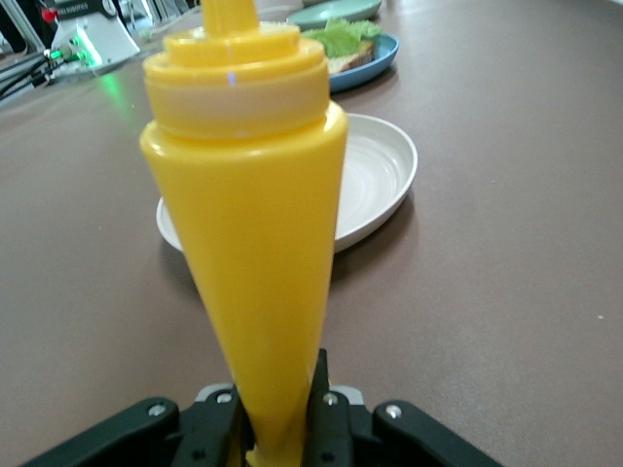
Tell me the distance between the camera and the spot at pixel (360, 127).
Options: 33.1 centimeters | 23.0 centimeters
33.1 centimeters
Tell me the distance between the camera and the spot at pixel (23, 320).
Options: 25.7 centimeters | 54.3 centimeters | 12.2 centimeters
25.7 centimeters
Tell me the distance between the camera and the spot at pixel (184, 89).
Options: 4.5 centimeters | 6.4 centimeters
6.4 centimeters
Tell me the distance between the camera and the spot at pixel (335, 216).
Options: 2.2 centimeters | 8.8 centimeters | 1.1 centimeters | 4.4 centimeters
8.8 centimeters
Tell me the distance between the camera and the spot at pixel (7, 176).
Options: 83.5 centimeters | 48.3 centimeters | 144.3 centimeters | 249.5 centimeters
48.3 centimeters
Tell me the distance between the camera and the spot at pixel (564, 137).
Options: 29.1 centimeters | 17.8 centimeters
29.1 centimeters
